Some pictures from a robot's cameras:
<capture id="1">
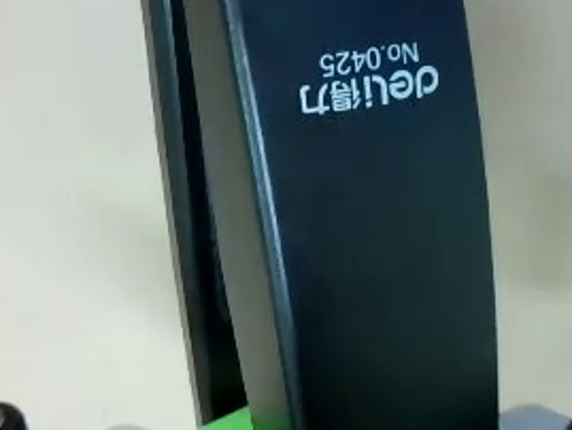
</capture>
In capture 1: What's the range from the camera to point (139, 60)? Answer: 17 cm.
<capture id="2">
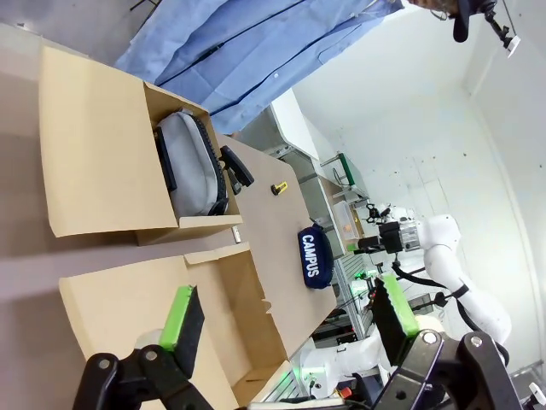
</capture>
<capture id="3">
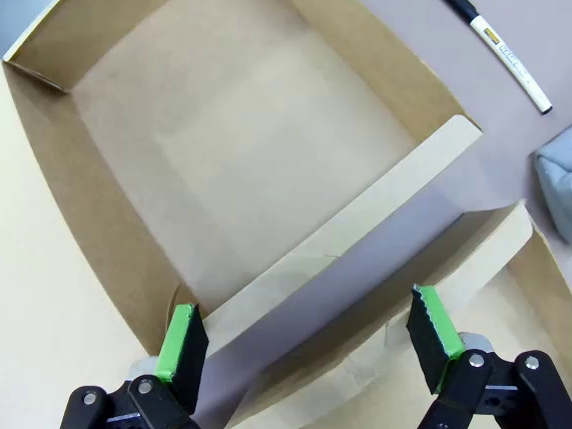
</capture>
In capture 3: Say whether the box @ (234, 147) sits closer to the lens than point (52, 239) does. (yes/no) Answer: No.
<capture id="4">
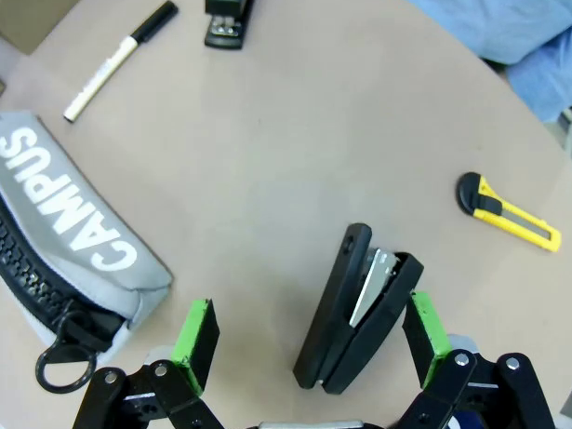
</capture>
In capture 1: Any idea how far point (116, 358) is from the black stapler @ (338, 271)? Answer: 13 cm.
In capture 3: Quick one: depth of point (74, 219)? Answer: 18 cm.
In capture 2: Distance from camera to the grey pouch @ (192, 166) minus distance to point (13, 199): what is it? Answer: 22 cm.
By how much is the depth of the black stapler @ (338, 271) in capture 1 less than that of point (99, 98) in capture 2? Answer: 24 cm.
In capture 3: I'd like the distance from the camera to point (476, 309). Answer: 22 cm.
